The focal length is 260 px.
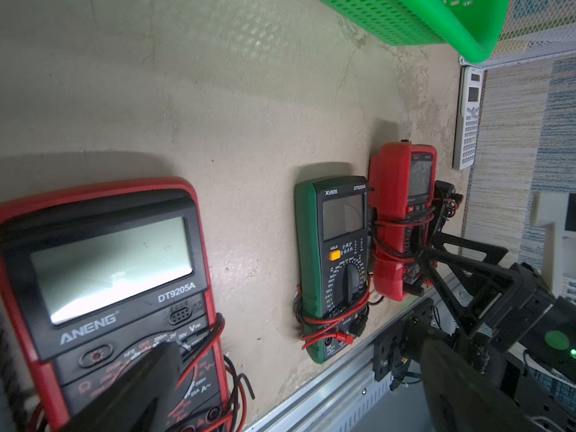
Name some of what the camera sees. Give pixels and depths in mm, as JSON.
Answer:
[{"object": "red ANENG multimeter", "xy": [107, 264], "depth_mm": 127}]

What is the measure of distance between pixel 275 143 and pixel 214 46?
0.244ft

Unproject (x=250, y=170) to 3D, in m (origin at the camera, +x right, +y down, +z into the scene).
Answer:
(-0.029, -0.033, 0.201)

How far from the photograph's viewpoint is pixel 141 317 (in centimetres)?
14.0

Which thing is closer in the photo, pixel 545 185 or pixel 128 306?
pixel 128 306

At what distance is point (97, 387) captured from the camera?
0.435 ft

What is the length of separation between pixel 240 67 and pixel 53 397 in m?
0.199

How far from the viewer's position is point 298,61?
8.31 inches

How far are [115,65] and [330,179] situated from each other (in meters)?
0.165

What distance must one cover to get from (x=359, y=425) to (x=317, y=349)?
24.5 cm

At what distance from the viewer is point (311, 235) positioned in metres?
0.226

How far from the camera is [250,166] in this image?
0.200 meters

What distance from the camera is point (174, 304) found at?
0.151 meters

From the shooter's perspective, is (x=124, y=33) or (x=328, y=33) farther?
(x=328, y=33)

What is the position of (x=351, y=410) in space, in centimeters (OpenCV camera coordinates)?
(9.3, 26.3, 37.0)

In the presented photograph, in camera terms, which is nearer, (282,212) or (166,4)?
(166,4)

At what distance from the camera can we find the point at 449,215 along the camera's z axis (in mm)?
366

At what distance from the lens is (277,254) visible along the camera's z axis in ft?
0.766
